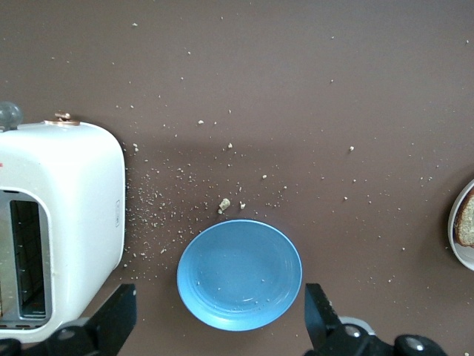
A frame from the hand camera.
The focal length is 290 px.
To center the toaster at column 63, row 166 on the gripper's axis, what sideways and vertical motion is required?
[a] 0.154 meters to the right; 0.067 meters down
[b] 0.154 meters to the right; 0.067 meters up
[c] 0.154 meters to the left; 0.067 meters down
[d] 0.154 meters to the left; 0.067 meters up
[d] 0.154 meters to the left; 0.067 meters up
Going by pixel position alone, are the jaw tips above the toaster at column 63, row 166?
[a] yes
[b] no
[b] no
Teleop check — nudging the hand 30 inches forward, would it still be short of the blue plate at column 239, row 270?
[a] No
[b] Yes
[a] No
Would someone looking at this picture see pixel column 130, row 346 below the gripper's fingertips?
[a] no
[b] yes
[b] yes
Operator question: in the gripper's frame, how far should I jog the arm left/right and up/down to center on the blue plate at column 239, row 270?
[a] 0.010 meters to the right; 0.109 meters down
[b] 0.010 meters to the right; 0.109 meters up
[a] 0.010 meters to the right; 0.109 meters down
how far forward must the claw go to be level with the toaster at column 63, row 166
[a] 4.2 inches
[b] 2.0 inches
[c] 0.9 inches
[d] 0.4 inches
[a] 4.2 inches
